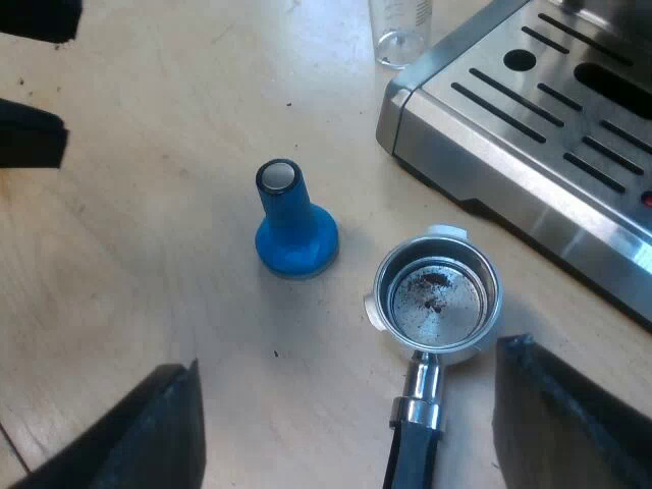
From where this photo was taken, how far away is the point at (418,177)?
Depth: 404 millimeters.
What is the distance between the camera and the point at (274,419)?
It's roughly 333 millimeters from the lens.
What's the range from the camera to the point at (155,166)?
Close to 435 millimeters.
Is the point at (467,336) less than 100 millimeters from the camera? Answer yes or no.
No.
What depth would a depth sensor at the camera report for the point at (580,125)?
341 millimeters from the camera.
Not the pixel distance, the real one: how far is the point at (580,125) from the point at (274,419)?
Close to 229 millimeters.
dist the point at (155,166) to the point at (454,53)?
Roughly 214 millimeters in a straight line.
